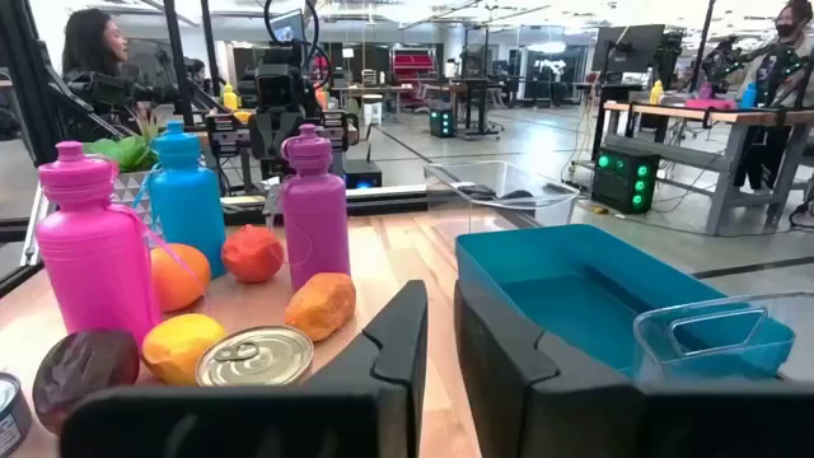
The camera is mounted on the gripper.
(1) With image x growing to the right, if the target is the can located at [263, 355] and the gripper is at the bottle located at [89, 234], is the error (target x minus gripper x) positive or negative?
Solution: positive
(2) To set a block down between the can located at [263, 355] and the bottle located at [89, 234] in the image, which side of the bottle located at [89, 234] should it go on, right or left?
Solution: right
